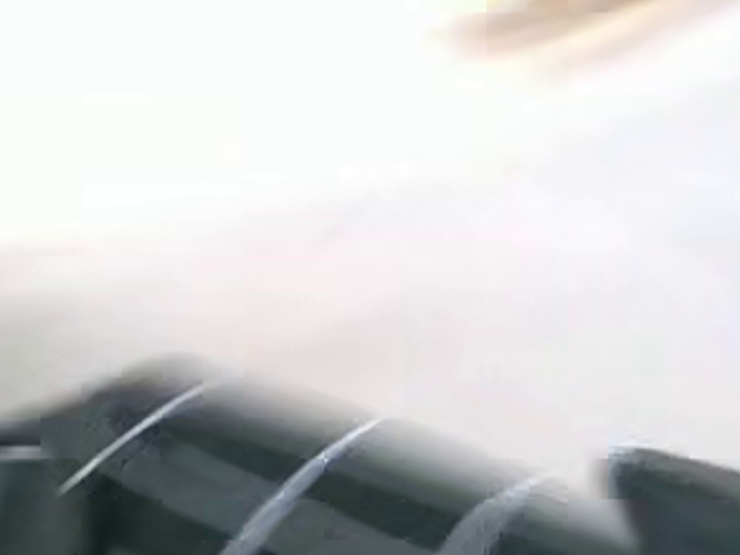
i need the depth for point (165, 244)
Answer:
0.334 m
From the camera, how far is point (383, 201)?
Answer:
0.353 m
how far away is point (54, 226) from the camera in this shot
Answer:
0.347 m
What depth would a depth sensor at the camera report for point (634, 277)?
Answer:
0.312 m
